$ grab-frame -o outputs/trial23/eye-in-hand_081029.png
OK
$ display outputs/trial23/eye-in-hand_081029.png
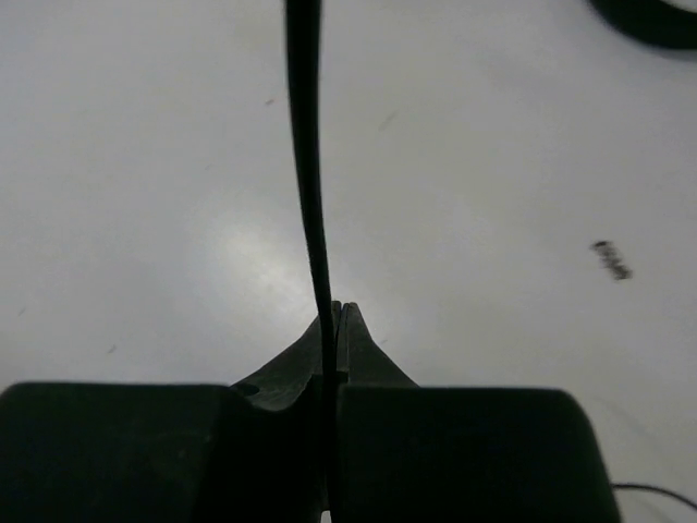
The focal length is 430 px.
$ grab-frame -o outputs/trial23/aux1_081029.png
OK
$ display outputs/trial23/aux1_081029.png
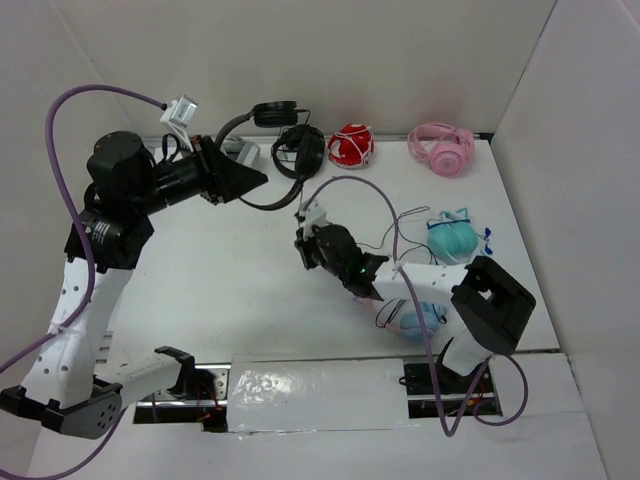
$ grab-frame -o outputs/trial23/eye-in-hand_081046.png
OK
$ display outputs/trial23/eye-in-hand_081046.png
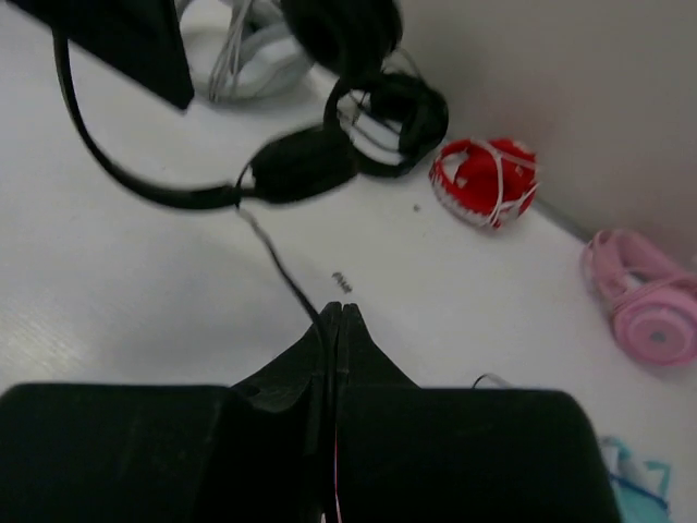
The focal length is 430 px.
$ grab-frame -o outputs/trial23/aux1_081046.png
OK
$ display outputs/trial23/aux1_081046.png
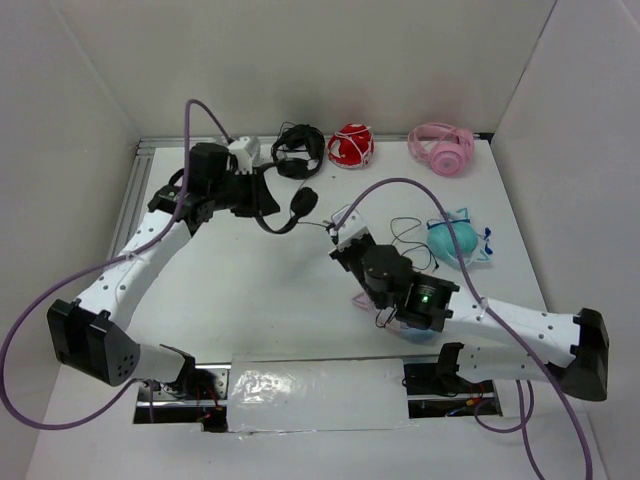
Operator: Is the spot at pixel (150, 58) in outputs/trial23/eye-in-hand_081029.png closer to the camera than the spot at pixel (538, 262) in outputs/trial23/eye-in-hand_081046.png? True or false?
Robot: true
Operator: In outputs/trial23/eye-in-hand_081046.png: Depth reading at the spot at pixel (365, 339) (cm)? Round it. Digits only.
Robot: 11
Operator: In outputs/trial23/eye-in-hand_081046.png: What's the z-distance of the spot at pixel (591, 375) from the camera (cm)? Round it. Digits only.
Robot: 53
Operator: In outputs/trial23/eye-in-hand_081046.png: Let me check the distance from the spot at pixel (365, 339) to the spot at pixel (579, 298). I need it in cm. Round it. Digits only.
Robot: 58
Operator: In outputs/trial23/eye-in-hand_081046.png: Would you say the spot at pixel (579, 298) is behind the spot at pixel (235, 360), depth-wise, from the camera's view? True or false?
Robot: true
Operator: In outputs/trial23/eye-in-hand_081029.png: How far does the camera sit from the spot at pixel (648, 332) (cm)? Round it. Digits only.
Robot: 25
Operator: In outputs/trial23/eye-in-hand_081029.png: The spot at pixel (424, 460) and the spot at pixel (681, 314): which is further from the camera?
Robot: spot at pixel (681, 314)
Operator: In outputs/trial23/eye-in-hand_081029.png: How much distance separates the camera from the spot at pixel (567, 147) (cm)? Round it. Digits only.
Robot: 29
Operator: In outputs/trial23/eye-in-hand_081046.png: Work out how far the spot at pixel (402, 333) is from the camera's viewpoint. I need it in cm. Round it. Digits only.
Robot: 47
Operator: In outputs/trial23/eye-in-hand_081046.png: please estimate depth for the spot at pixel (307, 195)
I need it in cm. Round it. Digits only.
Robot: 27
